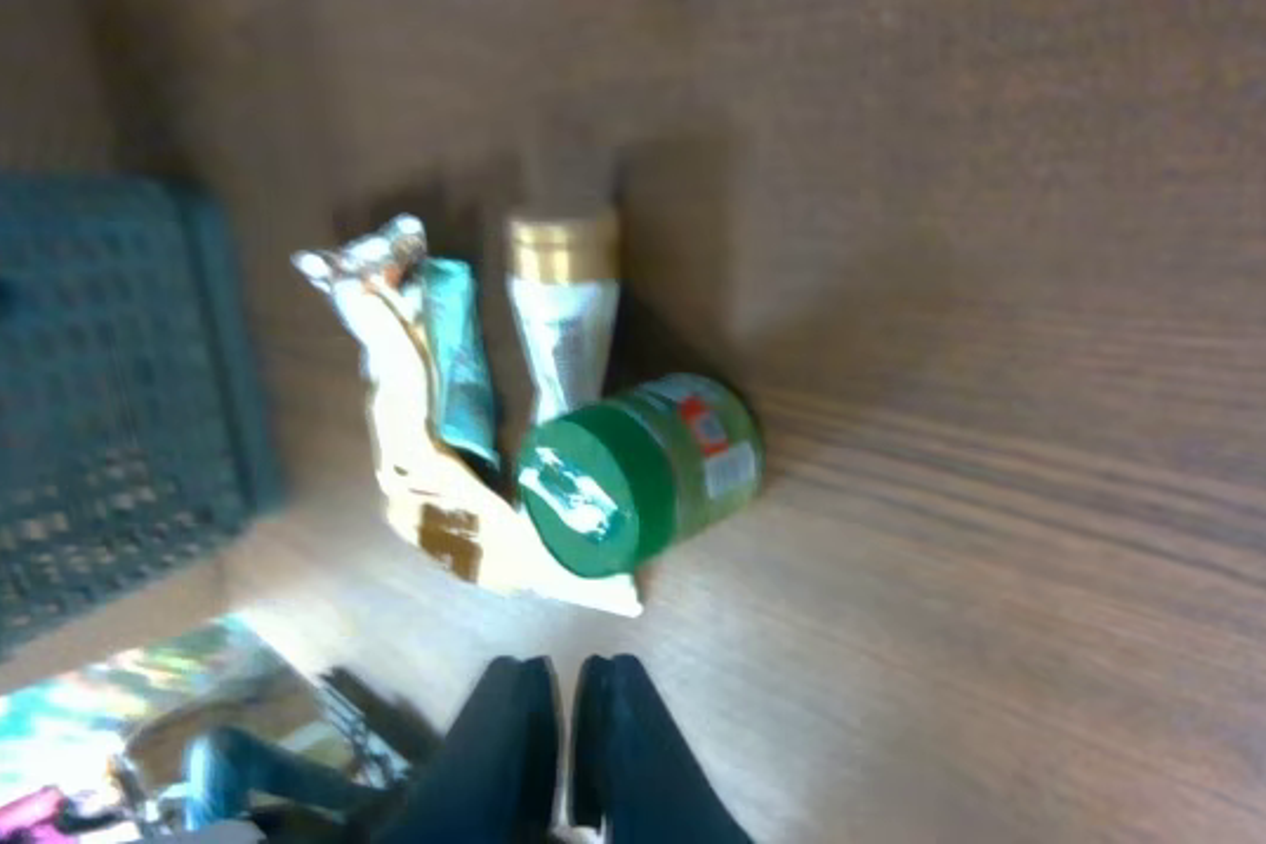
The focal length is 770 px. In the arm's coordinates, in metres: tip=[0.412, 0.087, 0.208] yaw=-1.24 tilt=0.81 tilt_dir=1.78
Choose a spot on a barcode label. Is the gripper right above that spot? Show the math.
Barcode label: pixel (734, 465)
Going straight down, the gripper lands at: (1060, 373)
Gap right in the image ≈ -0.097 m
Gap up in the image ≈ -0.055 m
Image right, in the arm's axes = (cos(yaw), sin(yaw)) = (cos(-1.24), sin(-1.24)) = (0.325, -0.946)
Image up, in the arm's axes = (-sin(yaw), cos(yaw)) = (0.946, 0.325)
Move = gap right · image right + gap up · image up = -0.097 · (0.325, -0.946) + (-0.055) · (0.946, 0.325) = (-0.084, 0.074) m
Goal = tip + move = (0.412, 0.087) + (-0.084, 0.074) = (0.328, 0.161) m
Length of the move = √((-0.084)² + 0.074²) = 0.112 m
Lined up (within 0.02 m)? 0.112 ≥ 0.02, so no
